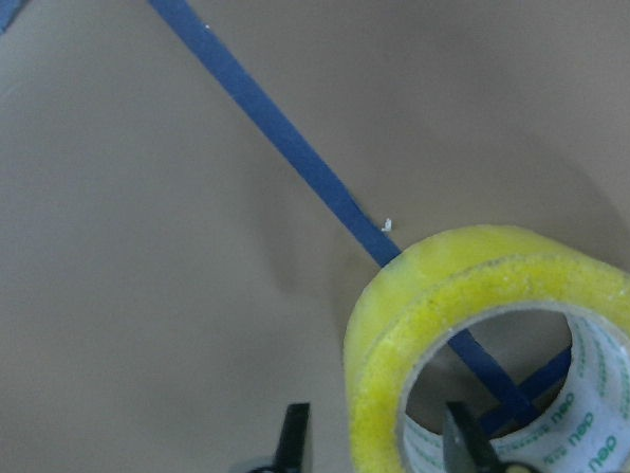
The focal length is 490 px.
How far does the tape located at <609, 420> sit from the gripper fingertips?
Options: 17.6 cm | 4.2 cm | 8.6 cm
8.6 cm
